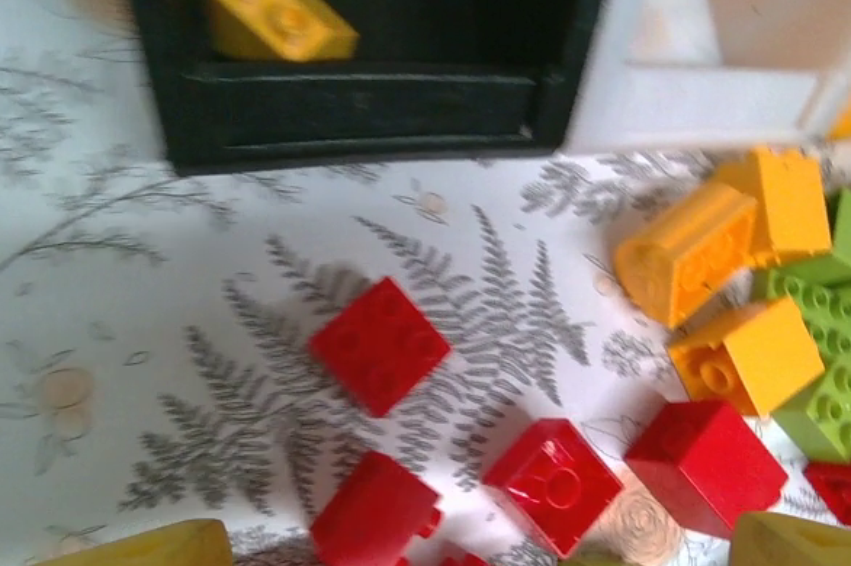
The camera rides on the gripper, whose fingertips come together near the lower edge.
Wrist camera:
Input: Check whether the red lego at pixel x=379, y=347 sits less than 200 millimetres away from the jaw tips.
A) Yes B) No
Output: A
